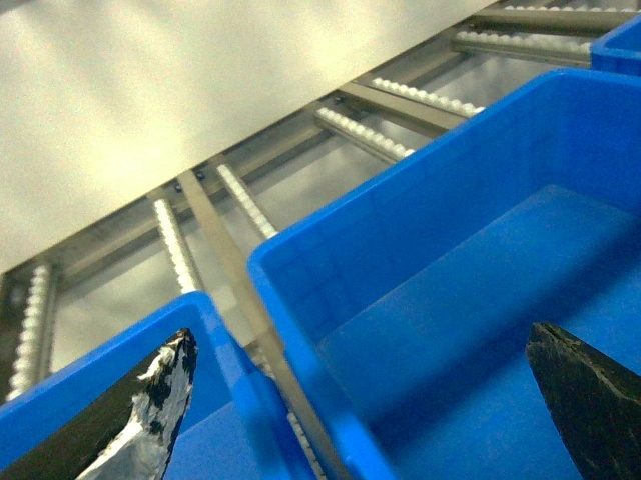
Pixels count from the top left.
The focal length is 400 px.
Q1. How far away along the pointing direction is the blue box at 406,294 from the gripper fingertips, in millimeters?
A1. Roughly 321 mm.

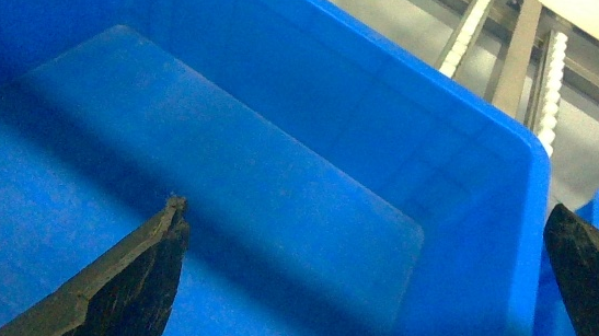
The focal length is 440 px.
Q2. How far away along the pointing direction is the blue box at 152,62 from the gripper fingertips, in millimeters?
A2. Roughly 341 mm.

